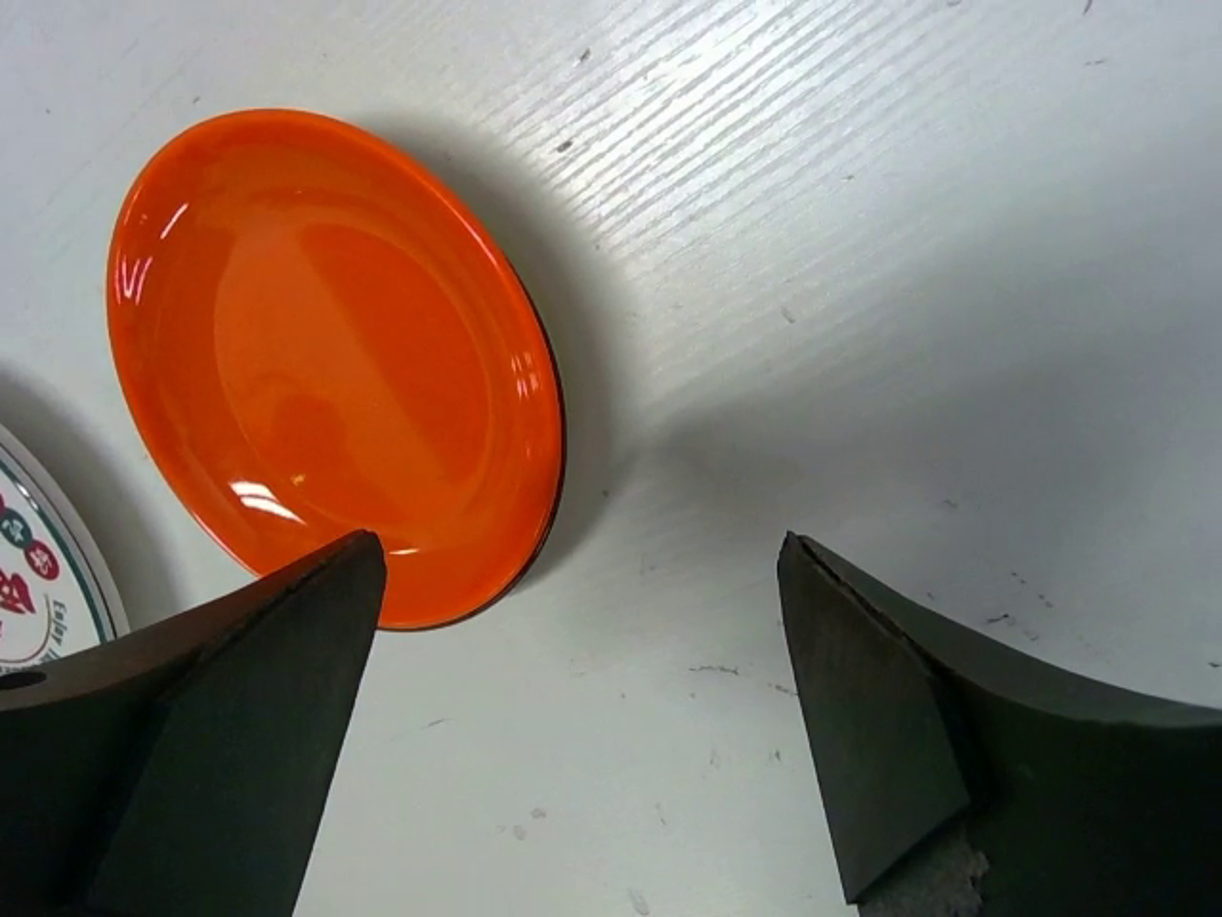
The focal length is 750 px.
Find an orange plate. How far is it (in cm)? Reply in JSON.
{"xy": [333, 358], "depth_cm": 22.8}
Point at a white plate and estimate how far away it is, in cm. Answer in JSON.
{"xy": [62, 610], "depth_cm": 31.0}
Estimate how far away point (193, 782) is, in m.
0.083
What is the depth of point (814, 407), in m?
0.200
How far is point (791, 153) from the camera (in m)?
0.180
